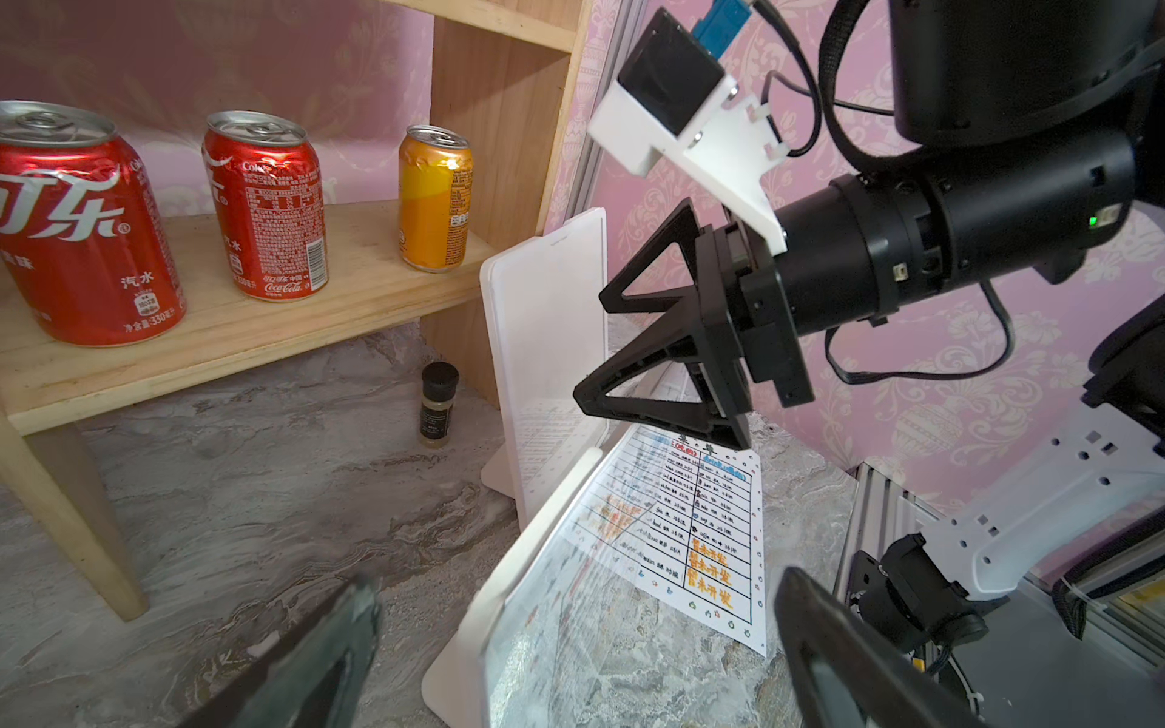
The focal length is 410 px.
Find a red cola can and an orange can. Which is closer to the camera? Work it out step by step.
Red cola can: at (261, 158), depth ≈ 25.8 cm
Orange can: at (434, 150), depth ≈ 34.5 cm
Compare the depths: 25.8 < 34.5
Closer: red cola can
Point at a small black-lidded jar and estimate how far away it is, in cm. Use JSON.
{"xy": [438, 375], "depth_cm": 46.9}
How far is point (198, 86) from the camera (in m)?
0.377
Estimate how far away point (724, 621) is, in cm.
45.4
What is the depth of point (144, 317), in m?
0.248
